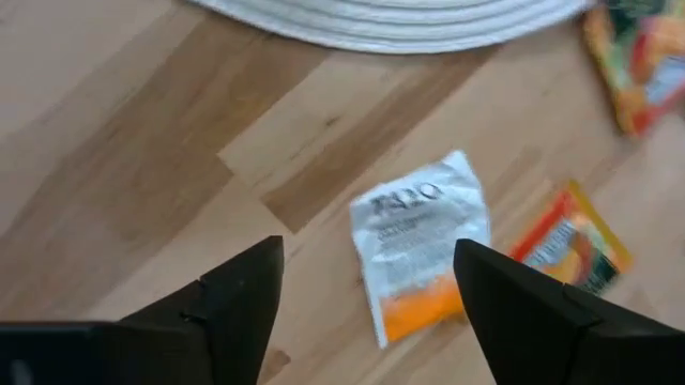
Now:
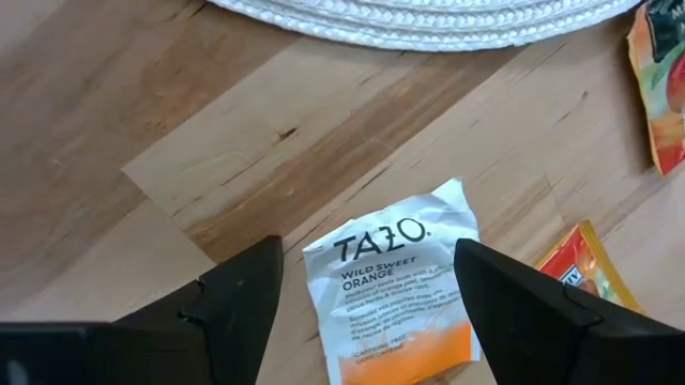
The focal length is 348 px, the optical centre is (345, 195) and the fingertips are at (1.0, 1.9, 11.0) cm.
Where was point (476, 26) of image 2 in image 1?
[465, 31]
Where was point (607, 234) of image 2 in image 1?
[595, 191]
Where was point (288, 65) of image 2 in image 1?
[329, 72]
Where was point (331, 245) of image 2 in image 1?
[368, 203]
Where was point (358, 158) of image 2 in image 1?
[384, 137]
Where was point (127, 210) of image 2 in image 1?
[222, 184]
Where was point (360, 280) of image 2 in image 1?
[391, 232]
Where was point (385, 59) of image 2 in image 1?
[399, 61]
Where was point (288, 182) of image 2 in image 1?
[334, 158]
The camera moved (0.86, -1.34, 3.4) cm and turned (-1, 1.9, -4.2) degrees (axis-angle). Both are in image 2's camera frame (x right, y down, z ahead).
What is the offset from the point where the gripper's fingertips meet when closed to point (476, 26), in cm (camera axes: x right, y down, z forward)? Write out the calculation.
Match in image 1: (465, 31)
Lens distortion: small
Corrected for the turn = (465, 31) rotated by (1, -1.9, 4.2) degrees = (465, 34)
Disparity in x = 465 - 476 = -11 px
Pixels from centre = 465 - 345 = 120 px
Depth = (focal length × move right - pixels from centre × move ahead) / disparity = (348 × 0.86 - 120 × 3.4) / (-11) = (299.28 - 408) / (-11) = -108.72 / (-11) = 9.9 cm
Right of the camera = (x - centre x) × depth / focal length = (476 - 345) × 9.9 / 348 = 3.7 cm
Down from the camera = (y - centre y) × depth / focal length = (26 - 195) × 9.9 / 348 = -4.8 cm
Offset = (right, down, depth) - fingertips = (3.7, -4.8, 9.9) - (1.0, 1.9, 11.0) = (2.7, -6.7, -1.1) cm
Between the fingers? no
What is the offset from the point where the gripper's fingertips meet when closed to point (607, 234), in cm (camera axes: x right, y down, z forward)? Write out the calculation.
Match in image 1: (595, 191)
Lens distortion: small
Corrected for the turn = (595, 191) rotated by (1, -1.9, 4.2) degrees = (578, 203)
Disparity in y = 203 - 234 = -31 px
Pixels from centre = 203 - 195 = 8 px
Depth = (focal length × move down - pixels from centre × move ahead) / disparity = (348 × (-1.34) - 8 × 3.4) / (-31) = (-466.32 - 27.2) / (-31) = -493.52 / (-31) = 15.9 cm
Right of the camera ≈ 12.2 cm
Down from the camera ≈ 1.8 cm
Offset = (right, down, depth) - fingertips = (12.2, 1.8, 15.9) - (1.0, 1.9, 11.0) = (11.2, -0.1, 4.9) cm
Between the fingers? no
